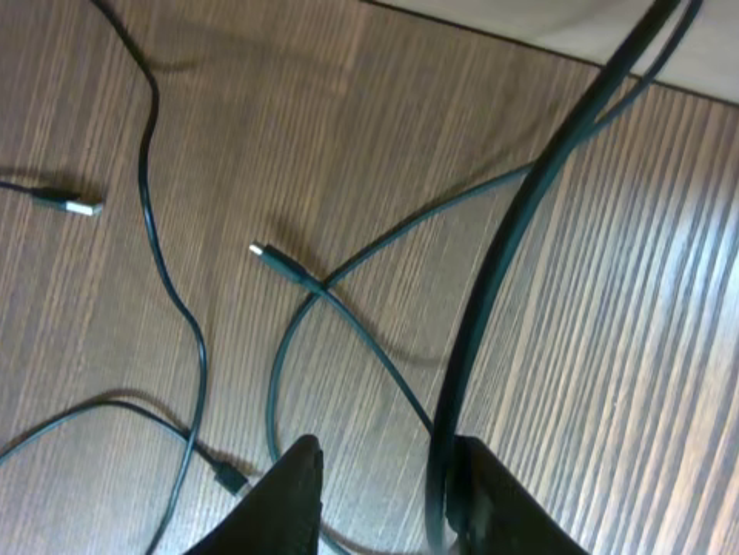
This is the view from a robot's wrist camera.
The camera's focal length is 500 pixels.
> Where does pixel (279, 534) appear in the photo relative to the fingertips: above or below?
below
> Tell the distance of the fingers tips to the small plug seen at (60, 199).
~23.9 centimeters
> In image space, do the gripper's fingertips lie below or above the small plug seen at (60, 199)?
below
